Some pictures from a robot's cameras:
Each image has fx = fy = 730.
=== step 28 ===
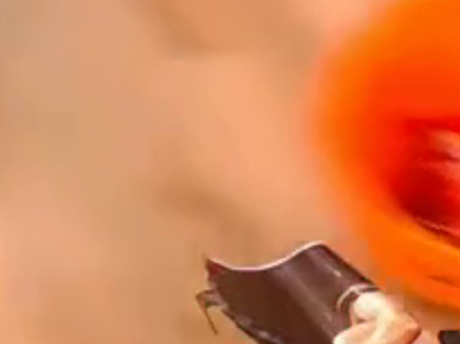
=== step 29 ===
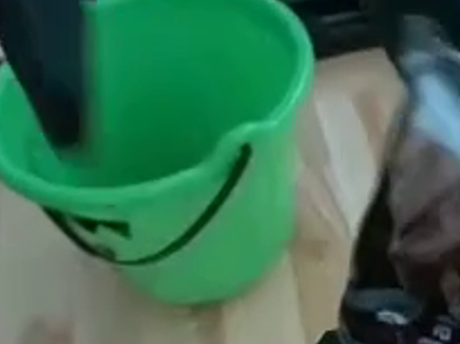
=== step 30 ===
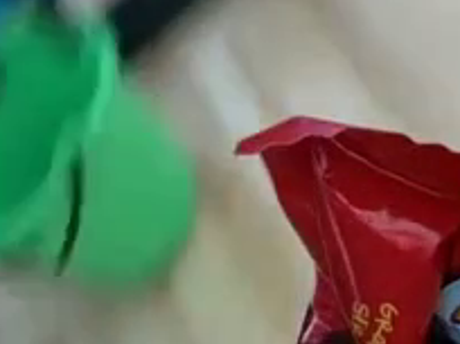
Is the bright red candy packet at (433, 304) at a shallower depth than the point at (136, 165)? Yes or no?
Yes.
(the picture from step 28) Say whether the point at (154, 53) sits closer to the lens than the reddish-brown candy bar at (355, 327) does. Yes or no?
No.
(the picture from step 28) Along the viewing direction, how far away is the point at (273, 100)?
45.8 cm.
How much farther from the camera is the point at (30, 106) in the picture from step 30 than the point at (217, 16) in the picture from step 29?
9.4 cm.
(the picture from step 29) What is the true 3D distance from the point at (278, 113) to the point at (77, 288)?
20.5 cm.
